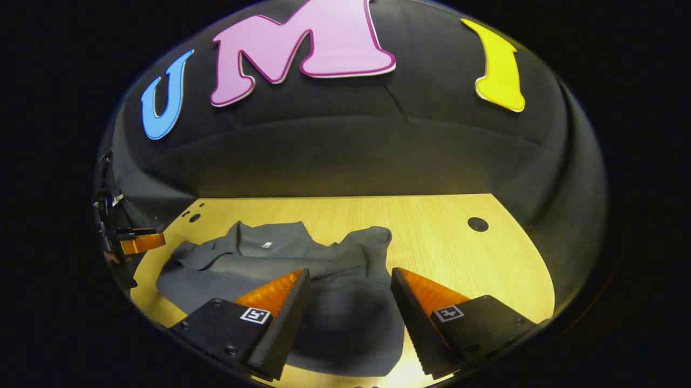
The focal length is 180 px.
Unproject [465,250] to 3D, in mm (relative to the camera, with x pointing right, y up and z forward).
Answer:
(220, -110, 254)

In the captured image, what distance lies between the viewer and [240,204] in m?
0.480

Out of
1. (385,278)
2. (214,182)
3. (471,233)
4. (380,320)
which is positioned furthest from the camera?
(214,182)

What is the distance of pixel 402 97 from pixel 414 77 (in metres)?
0.051

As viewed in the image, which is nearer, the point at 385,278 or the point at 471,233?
the point at 385,278

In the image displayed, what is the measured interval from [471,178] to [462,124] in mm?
179

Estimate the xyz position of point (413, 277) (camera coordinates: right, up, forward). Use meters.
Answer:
(0.053, -0.070, 0.115)

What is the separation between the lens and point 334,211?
1.361 feet

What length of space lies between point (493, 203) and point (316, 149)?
1.609 feet

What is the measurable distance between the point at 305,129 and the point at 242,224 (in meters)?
0.300

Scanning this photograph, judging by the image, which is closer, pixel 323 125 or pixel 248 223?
pixel 323 125

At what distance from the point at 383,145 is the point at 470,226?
273mm

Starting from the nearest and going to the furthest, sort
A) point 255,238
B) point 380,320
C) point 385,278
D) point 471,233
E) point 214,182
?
1. point 380,320
2. point 385,278
3. point 471,233
4. point 255,238
5. point 214,182

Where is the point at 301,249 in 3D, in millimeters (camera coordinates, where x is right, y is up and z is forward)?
(-85, -111, 309)

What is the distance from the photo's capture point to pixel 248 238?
0.347 metres

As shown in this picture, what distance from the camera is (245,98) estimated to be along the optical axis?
0.239 m

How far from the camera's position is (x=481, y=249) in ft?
0.794

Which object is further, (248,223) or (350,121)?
(248,223)

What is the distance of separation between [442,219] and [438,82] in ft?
1.047

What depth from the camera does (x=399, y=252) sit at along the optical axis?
0.929ft

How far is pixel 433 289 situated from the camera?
93 mm

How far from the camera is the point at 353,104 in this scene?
0.862ft

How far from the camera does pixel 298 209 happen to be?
43.3 centimetres
